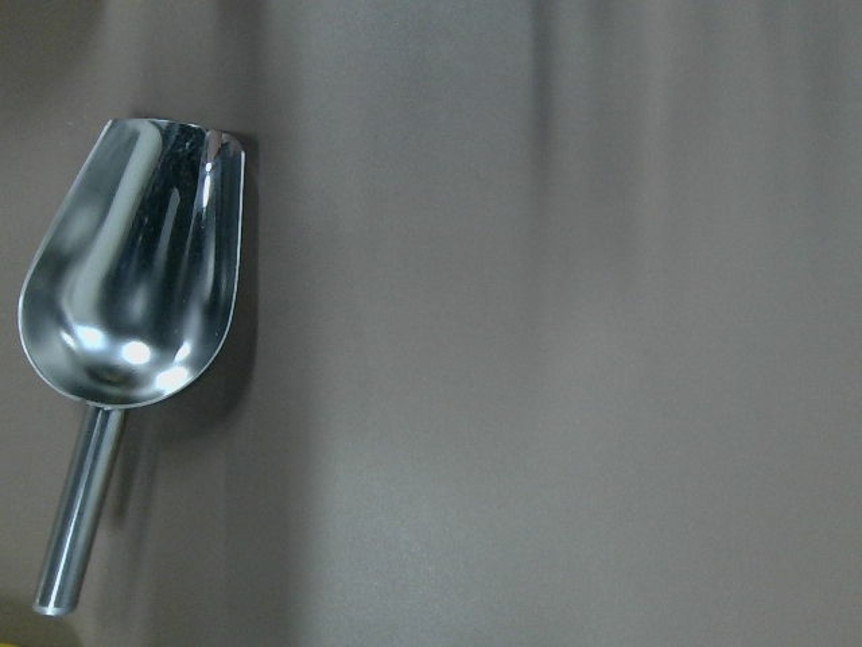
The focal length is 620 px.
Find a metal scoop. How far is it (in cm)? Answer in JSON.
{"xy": [136, 297], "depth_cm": 29.4}
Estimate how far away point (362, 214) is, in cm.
32.7
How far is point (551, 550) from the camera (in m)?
0.333
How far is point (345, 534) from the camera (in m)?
0.331
